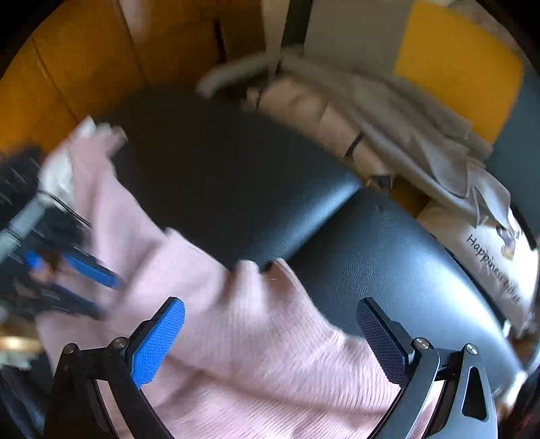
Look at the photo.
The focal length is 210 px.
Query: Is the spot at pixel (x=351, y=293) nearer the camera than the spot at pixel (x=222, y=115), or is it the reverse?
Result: spot at pixel (x=351, y=293)
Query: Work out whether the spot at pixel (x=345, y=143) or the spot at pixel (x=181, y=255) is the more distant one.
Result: spot at pixel (x=345, y=143)
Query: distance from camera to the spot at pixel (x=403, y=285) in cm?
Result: 16.0
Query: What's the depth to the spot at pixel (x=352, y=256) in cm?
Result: 18.0
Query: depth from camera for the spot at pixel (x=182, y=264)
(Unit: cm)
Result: 18.2
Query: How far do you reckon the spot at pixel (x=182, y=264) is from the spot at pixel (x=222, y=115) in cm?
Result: 25.6
